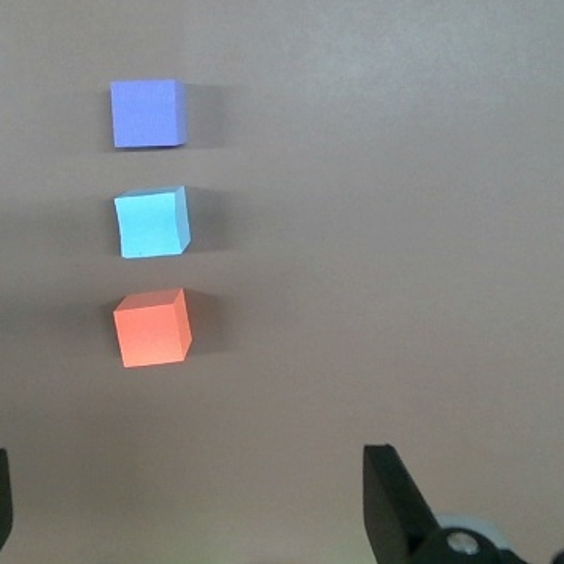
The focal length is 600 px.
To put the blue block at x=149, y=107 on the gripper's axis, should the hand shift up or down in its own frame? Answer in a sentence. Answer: To aim directly at the blue block at x=149, y=107, the end effector must shift, in its own frame, up.
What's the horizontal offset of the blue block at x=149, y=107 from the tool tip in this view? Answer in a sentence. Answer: Taken left-right from the claw, the blue block at x=149, y=107 is located 56 mm left.
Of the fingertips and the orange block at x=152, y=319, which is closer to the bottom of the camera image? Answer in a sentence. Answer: The fingertips are closer to the bottom edge than the orange block at x=152, y=319.
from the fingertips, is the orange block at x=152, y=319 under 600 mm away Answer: Yes
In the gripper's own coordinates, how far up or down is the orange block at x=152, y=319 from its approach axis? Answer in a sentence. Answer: The up/down offset of the orange block at x=152, y=319 from the tool axis, in the gripper frame, is 71 mm down.
